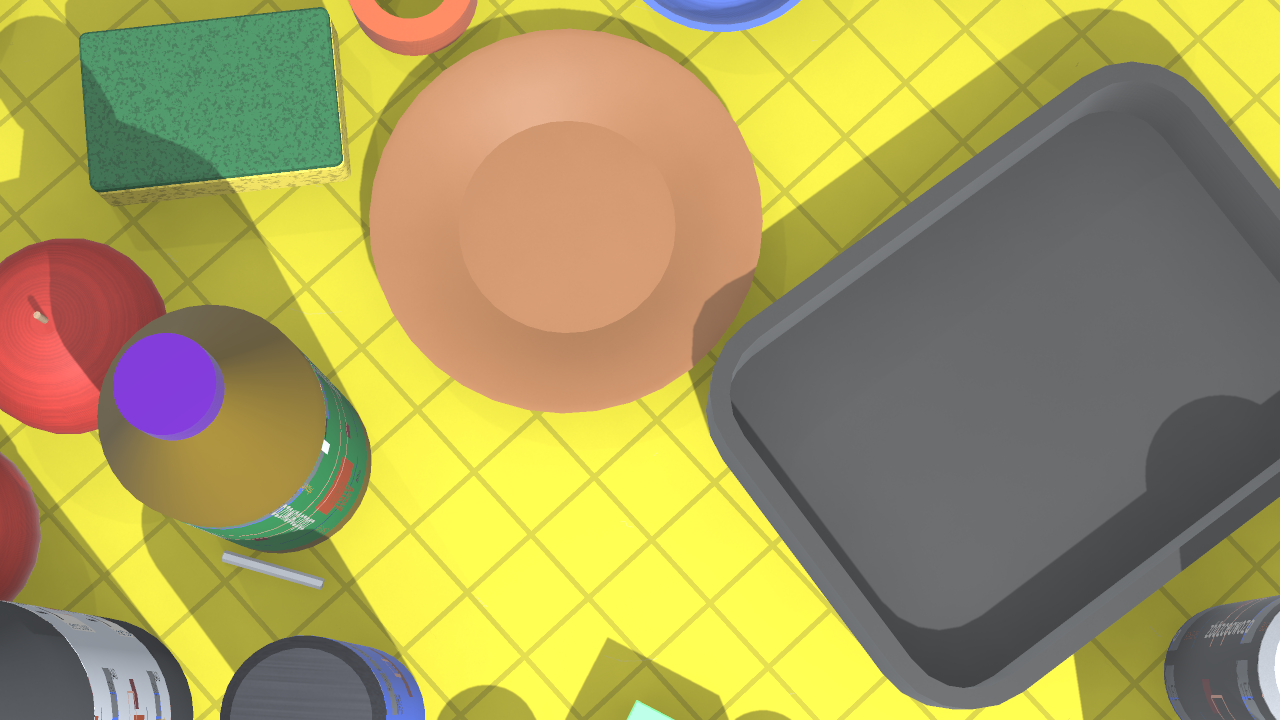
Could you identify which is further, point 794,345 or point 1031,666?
point 794,345

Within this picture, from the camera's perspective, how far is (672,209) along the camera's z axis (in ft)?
2.76

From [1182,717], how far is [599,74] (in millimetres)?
329

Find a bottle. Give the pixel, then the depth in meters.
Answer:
[233, 431], 0.656 meters

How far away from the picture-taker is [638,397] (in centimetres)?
81.7

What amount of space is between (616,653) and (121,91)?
0.934ft

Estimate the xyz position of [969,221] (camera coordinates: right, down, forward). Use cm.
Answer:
(12.8, -5.4, 84.3)

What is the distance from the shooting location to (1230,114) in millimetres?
853

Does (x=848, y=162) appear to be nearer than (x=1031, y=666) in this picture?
No

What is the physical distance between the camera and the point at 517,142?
847 mm

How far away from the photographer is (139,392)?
627 mm

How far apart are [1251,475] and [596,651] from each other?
0.26 meters

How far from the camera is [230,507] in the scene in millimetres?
679

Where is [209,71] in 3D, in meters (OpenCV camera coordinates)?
(-0.164, -0.110, 0.824)

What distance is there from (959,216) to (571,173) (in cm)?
15.2

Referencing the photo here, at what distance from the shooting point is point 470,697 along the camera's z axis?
817 millimetres

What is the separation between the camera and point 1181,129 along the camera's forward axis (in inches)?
32.56
